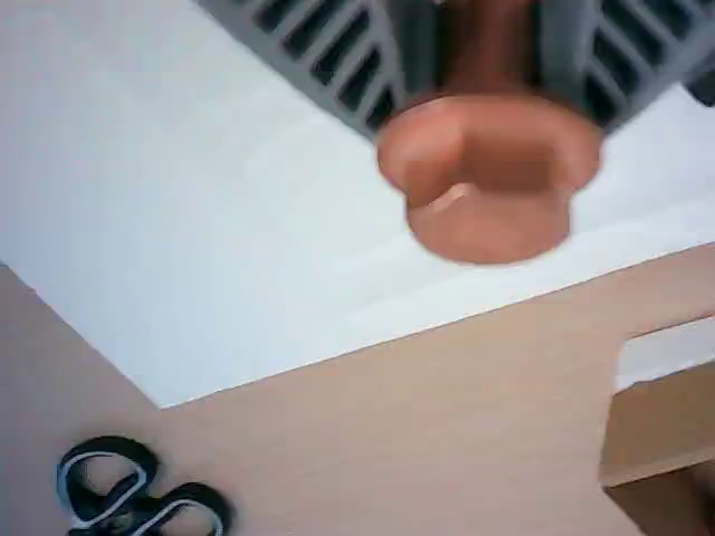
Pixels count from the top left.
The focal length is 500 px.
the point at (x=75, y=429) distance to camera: 231mm
